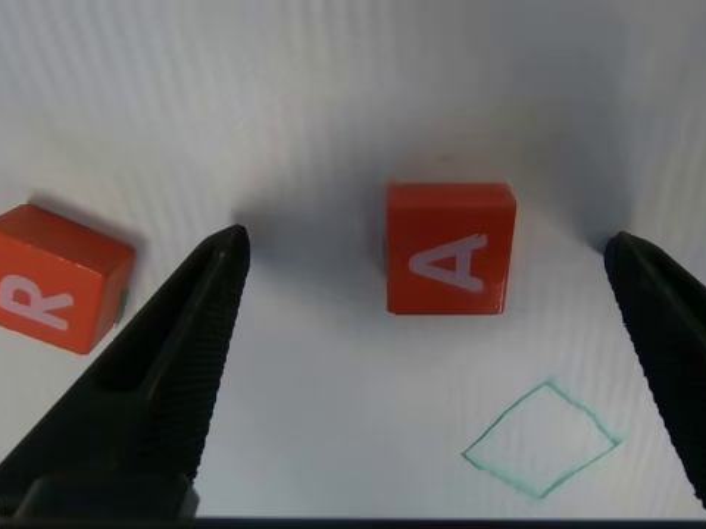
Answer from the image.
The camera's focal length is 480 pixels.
Of the block near (449, 249) and the point at (333, 416), the one in front from the camera's view is the block near (449, 249).
The point at (136, 204) lies at a distance from the point at (569, 469) of about 16.2 centimeters.
From the camera's viewpoint, the farther of the point at (21, 368) and the point at (412, 272) is the point at (21, 368).
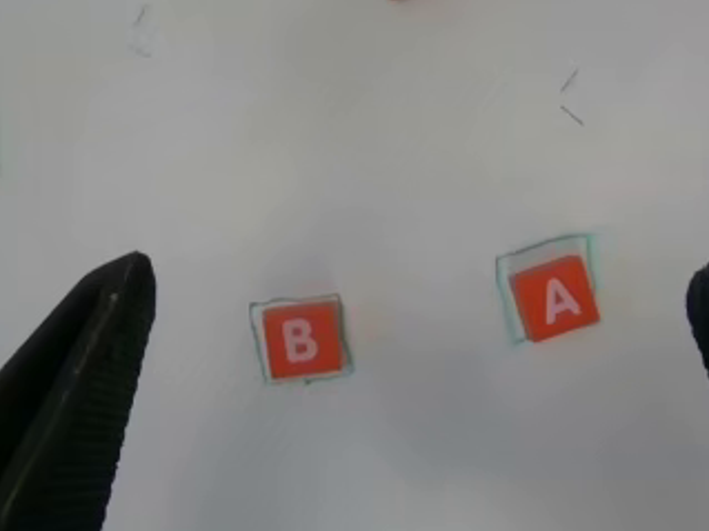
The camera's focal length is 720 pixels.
The block near (556, 301) lies at a distance from the point at (552, 218) of about 3.8 centimeters.
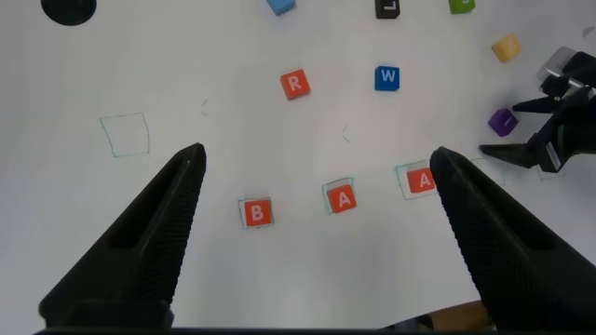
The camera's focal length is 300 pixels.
The yellow block near (506, 46) lies at a distance from the point at (139, 59) of about 51.2 centimeters.
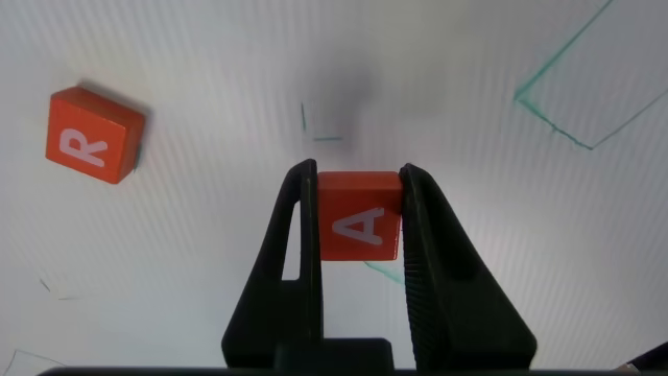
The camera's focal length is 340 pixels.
The block near (359, 217) lies at a distance from the point at (45, 215) of about 16.4 centimeters.
